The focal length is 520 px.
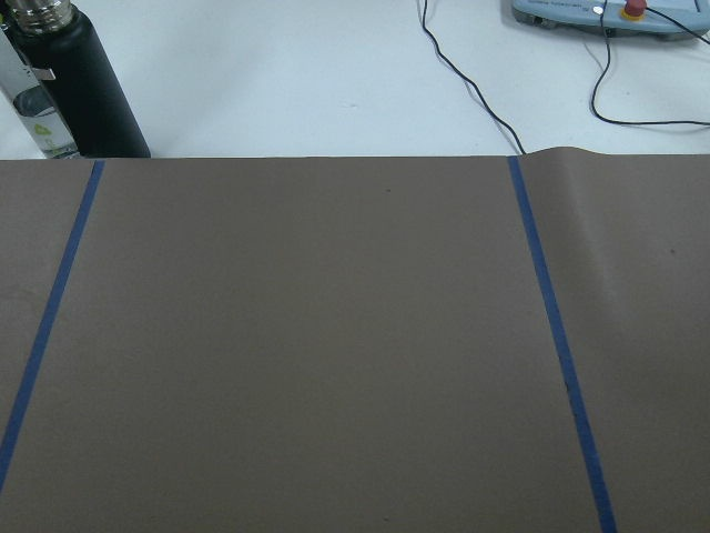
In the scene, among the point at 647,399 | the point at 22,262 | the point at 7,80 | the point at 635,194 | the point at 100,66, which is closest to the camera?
the point at 647,399

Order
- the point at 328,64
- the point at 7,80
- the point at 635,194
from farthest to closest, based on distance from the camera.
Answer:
the point at 328,64, the point at 7,80, the point at 635,194

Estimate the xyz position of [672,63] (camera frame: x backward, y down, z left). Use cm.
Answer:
(-75.5, -30.3, -46.7)

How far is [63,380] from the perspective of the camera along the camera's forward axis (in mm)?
381

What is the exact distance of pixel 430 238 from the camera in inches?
17.82

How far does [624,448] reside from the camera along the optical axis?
0.359 metres

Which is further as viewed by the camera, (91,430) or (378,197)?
(378,197)

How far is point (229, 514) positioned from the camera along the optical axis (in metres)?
0.334

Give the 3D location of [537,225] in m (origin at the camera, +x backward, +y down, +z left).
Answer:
(-0.461, -0.039, -0.163)

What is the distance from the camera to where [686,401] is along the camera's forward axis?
0.378 metres

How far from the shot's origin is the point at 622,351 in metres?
0.398

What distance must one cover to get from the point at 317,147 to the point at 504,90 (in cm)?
27.8

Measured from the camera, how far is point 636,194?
481 millimetres

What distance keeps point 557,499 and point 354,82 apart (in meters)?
0.577

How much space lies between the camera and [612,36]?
0.783m

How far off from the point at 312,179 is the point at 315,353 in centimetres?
17.6

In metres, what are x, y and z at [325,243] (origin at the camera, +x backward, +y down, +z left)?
(-0.449, -0.023, 0.026)

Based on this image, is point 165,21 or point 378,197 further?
point 165,21

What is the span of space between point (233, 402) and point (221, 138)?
39.8 cm

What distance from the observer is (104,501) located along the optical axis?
0.337 metres

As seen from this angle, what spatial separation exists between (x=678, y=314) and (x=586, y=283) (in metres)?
0.074

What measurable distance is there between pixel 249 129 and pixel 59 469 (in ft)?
1.495

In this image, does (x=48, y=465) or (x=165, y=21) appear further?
(x=165, y=21)
